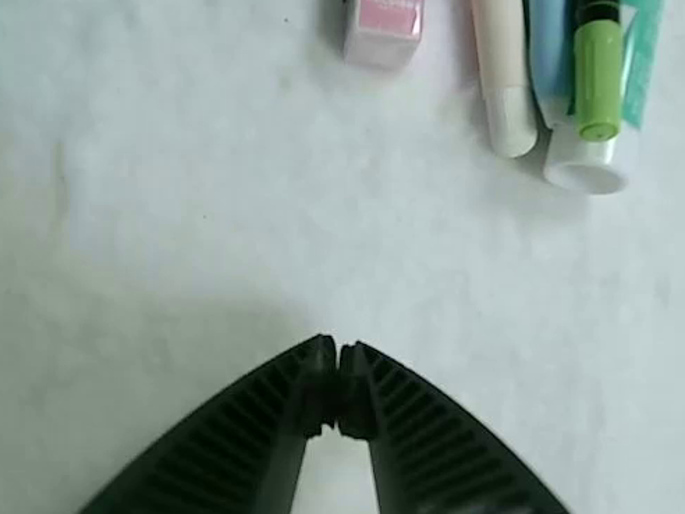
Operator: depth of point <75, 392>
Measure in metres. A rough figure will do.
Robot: 0.18 metres or so.
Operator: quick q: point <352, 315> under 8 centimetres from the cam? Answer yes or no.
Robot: No.
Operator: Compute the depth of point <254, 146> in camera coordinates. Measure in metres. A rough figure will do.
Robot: It's 0.19 metres away.
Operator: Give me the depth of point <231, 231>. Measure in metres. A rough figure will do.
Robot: 0.19 metres from the camera.
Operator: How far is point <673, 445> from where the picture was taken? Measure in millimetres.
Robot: The camera is 191 millimetres from point <673, 445>.
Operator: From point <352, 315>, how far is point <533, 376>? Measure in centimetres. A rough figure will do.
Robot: About 6 centimetres.
